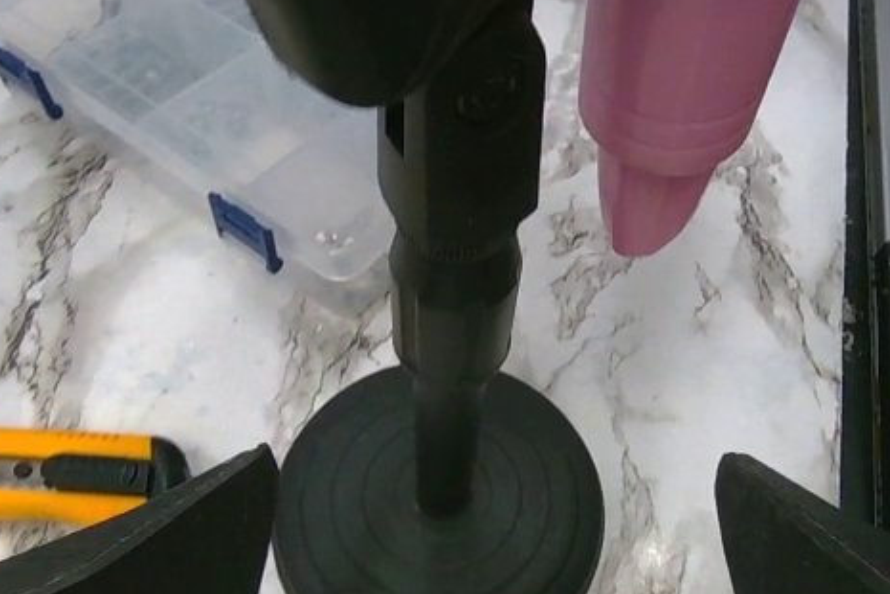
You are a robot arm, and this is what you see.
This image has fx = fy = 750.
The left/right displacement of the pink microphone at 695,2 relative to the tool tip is 3 centimeters right.
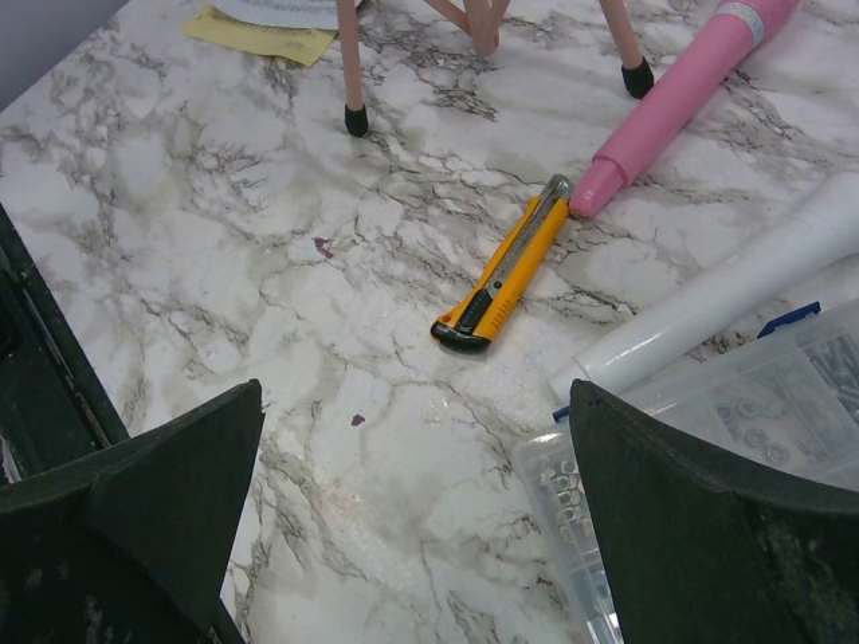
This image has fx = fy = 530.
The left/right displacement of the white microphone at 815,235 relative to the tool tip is 21 centimeters right.
